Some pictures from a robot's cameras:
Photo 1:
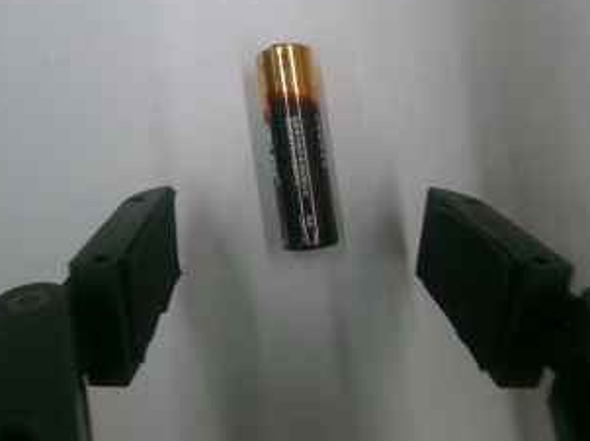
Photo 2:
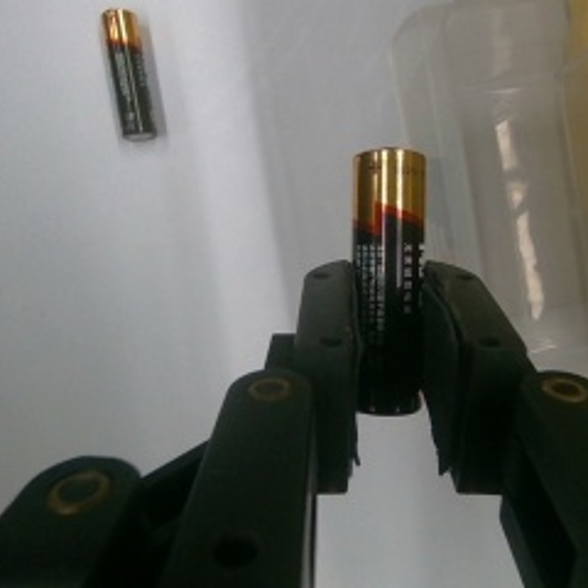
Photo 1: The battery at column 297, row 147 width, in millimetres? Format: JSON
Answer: {"answer_mm": 13}
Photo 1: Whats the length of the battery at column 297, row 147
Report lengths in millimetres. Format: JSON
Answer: {"answer_mm": 50}
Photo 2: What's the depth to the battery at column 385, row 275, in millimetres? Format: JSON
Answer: {"answer_mm": 102}
